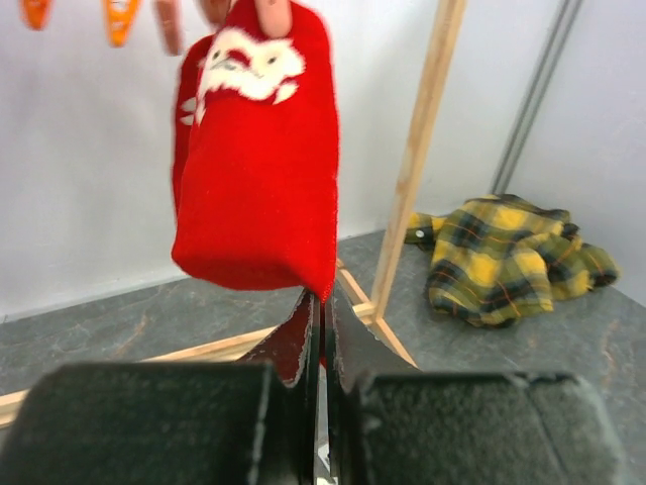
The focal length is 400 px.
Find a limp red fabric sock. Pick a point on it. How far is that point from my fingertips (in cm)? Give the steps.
Where the fingertips would meet: at (324, 293), depth ≈ 14.9 cm
Limp red fabric sock: at (256, 214), depth ≈ 13.9 cm
Forward = object depth - fingertip depth = 13.9 - 14.9 = -1.0 cm
Right of the fingertips ≈ -2.4 cm
Down from the fingertips ≈ -2.9 cm
Total distance = √(forward² + right² + down²) = √((-1.0)² + (-2.4)² + (-2.9)²) = 3.9 cm
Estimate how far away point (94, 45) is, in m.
0.433
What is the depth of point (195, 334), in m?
0.533
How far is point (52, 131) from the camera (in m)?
0.456
